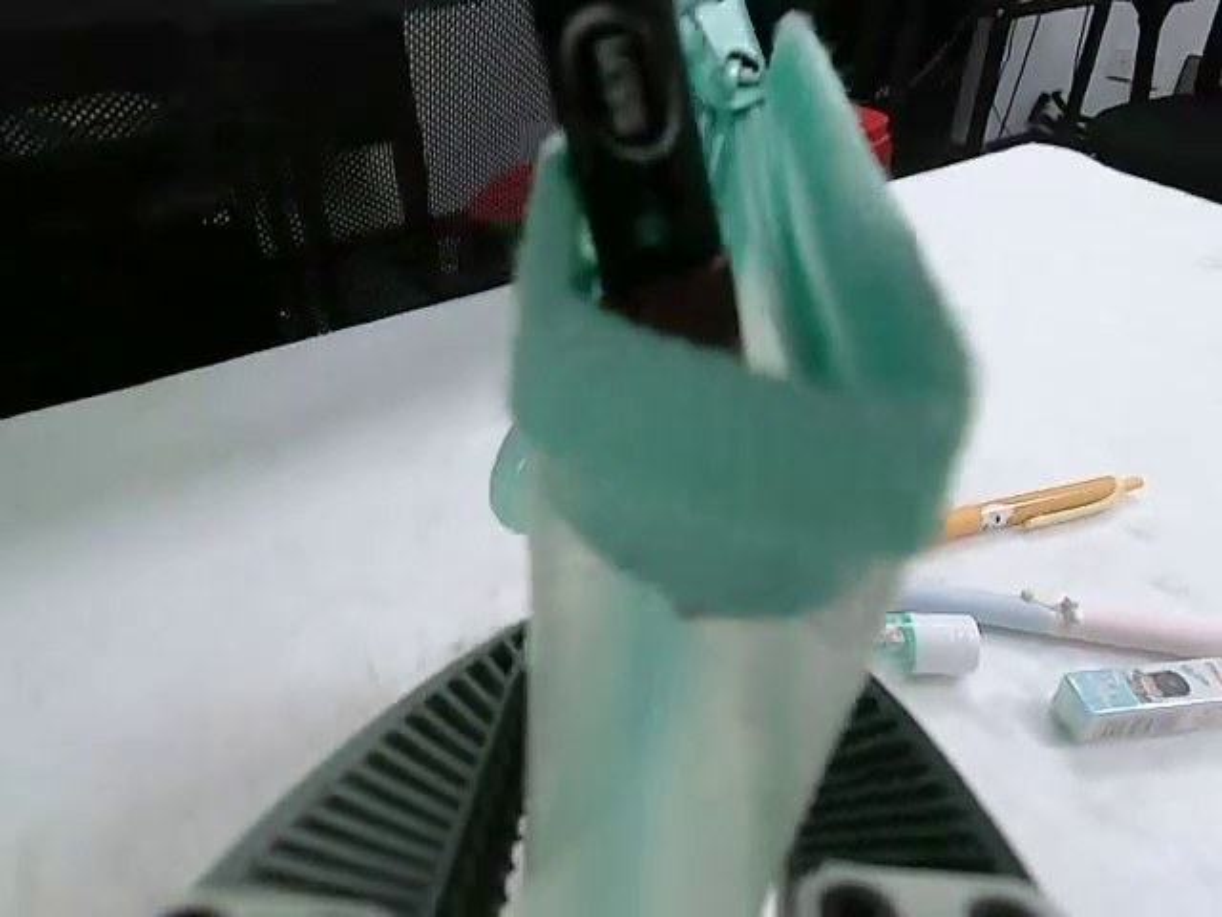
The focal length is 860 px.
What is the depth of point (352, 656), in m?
0.30
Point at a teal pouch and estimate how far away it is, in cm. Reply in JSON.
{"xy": [747, 478], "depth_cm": 7.0}
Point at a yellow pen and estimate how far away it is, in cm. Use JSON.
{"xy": [1041, 503], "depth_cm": 33.5}
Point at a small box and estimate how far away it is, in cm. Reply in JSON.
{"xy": [1142, 698], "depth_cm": 26.4}
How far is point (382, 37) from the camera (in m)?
0.45
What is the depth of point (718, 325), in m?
0.08
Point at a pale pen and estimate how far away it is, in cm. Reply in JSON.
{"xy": [1089, 621], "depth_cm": 29.6}
